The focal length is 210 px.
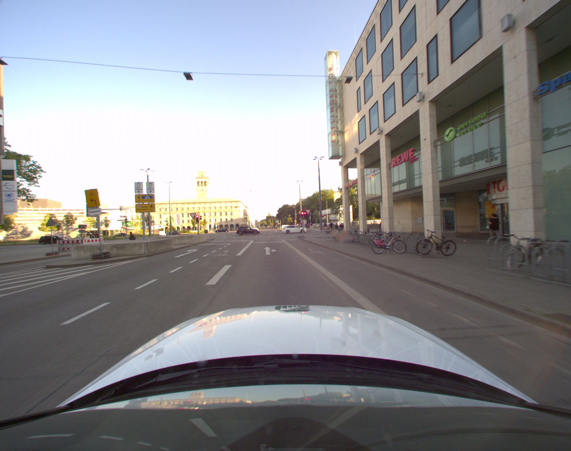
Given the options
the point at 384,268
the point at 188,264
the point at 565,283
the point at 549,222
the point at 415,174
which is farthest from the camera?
the point at 415,174

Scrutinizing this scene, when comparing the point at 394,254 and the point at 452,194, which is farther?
the point at 452,194

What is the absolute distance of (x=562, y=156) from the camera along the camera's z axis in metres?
10.1

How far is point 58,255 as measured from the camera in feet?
54.1

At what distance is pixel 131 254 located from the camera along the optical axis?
1194 centimetres

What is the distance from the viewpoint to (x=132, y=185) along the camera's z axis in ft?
55.7

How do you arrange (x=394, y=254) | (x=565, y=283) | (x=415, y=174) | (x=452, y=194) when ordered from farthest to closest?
1. (x=452, y=194)
2. (x=415, y=174)
3. (x=394, y=254)
4. (x=565, y=283)

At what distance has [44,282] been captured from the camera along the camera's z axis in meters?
6.51

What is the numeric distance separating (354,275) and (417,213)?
22182 millimetres

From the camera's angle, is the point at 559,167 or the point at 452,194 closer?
the point at 559,167

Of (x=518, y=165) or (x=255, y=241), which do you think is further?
(x=255, y=241)

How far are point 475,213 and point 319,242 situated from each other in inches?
638

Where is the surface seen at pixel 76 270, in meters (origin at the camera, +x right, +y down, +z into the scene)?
(-8.63, 1.83, 8.64)

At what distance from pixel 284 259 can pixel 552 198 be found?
13.5 metres

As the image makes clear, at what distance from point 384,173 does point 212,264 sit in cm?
1672

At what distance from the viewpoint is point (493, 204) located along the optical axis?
1657cm

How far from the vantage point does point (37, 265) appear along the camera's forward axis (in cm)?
1175

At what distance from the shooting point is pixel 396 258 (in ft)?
29.2

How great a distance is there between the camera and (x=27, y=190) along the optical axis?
28633 millimetres

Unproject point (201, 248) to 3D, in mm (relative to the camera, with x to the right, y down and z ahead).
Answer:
(-6773, 1846, 16500)

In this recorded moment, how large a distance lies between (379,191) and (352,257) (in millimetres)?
18876

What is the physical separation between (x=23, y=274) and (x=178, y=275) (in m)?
6.98

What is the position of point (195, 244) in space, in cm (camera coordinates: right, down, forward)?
(-857, 180, 1954)
